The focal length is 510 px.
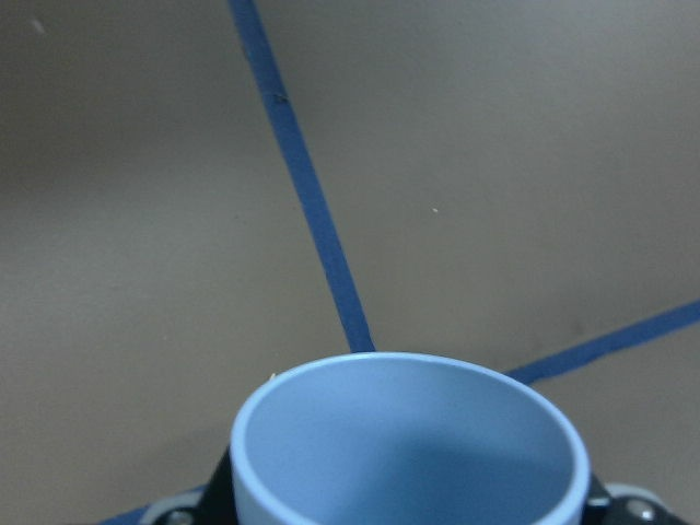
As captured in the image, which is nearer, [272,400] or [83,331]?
[272,400]

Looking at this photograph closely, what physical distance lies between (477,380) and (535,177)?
10.5 centimetres

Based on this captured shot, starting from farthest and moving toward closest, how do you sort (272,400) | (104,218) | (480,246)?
1. (480,246)
2. (104,218)
3. (272,400)

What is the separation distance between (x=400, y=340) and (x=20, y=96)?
0.568ft

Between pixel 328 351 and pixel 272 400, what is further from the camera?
pixel 328 351

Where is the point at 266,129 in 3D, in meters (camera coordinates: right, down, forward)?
(-0.033, -0.053, 0.200)

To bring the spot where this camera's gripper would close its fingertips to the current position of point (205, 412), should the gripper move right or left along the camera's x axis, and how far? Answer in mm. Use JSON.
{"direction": "left", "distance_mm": 71}

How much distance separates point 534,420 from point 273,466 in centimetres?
6.9

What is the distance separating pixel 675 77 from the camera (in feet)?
0.725

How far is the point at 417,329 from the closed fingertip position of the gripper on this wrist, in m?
0.062

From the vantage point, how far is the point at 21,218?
0.190 metres

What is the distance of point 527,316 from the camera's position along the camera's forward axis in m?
0.218

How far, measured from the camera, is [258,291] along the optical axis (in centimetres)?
20.3

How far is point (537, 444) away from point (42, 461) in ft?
0.600

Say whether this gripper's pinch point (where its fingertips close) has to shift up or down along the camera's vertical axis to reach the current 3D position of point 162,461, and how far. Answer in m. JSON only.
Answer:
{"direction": "down", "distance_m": 0.021}

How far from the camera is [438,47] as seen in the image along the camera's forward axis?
8.14 inches

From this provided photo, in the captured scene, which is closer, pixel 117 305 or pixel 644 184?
pixel 117 305

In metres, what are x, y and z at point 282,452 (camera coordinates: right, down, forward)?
(-0.018, 0.050, 0.135)

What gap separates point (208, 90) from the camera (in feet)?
0.643

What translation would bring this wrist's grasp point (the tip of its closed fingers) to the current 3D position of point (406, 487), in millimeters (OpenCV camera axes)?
(4, 9, -9)

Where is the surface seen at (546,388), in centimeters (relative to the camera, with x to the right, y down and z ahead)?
(8.5, 5.4, 22.1)

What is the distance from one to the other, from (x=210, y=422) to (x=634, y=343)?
186 millimetres

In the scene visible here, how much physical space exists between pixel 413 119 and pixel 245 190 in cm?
7.4

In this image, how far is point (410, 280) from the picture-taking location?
211 millimetres

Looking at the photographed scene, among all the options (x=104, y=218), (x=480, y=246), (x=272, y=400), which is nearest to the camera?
(x=272, y=400)

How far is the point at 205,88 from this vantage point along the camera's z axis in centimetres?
19.6

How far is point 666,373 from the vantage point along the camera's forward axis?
22.9 cm
